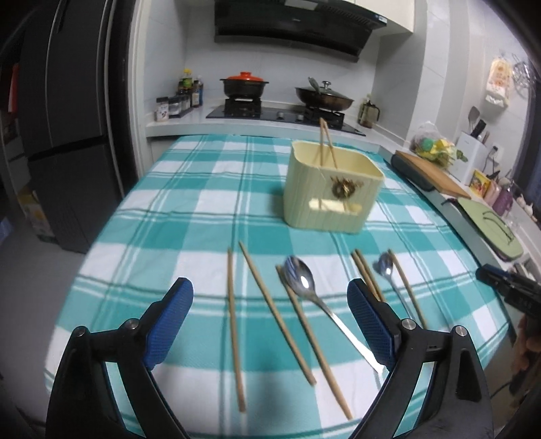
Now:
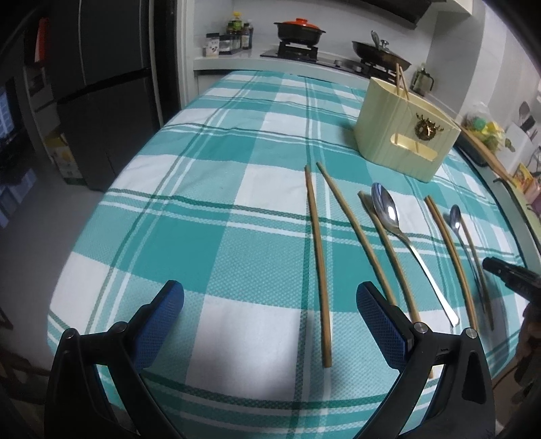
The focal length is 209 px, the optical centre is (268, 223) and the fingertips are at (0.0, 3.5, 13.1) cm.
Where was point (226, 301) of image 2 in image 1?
[166, 365]
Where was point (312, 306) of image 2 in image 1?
[227, 368]
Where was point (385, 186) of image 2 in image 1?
[303, 254]
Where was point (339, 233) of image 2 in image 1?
[253, 308]
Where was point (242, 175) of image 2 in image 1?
[176, 263]
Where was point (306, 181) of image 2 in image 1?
[228, 263]
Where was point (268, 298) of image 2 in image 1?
[194, 363]
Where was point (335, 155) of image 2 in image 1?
[259, 230]
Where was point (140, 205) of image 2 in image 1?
[102, 291]
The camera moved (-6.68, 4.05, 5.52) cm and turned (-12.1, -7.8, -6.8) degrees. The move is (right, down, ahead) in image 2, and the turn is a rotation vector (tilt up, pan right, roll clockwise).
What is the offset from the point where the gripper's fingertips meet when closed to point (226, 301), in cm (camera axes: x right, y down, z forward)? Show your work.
In image 1: (166, 365)
Lens distortion: too large to triangulate
Depth ≈ 15.3 cm
Right of the camera ≈ -3.3 cm
Down from the camera ≈ 6.1 cm
Offset = (right, down, depth) − fingertips = (-3.3, 6.1, 15.3) − (0.0, 3.5, 13.1) = (-3.3, 2.6, 2.2) cm
Between the fingers? no
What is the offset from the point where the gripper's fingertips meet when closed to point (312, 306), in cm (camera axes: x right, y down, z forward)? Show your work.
In image 1: (227, 368)
Lens distortion: too large to triangulate
Depth ≈ 15.7 cm
Right of the camera ≈ 3.5 cm
Down from the camera ≈ 6.7 cm
Offset = (right, down, depth) − fingertips = (3.5, 6.7, 15.7) − (0.0, 3.5, 13.1) = (3.5, 3.2, 2.6) cm
Between the fingers? no
